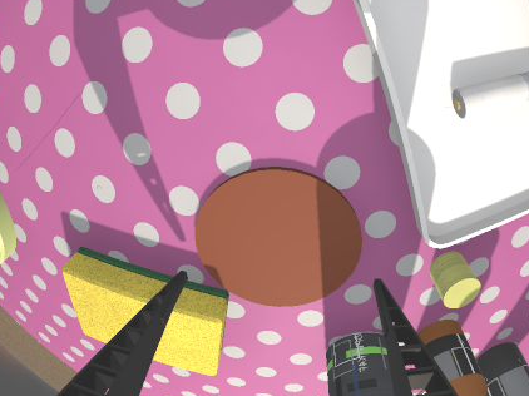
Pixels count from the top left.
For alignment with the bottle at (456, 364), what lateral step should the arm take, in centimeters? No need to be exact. Right by 12 cm
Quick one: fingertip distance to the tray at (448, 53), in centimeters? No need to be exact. Approx. 14 cm
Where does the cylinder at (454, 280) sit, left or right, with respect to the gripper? Right
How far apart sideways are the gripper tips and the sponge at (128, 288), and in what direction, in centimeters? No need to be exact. Left by 9 cm
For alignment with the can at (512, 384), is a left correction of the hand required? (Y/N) N
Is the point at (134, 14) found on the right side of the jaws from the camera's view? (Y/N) N
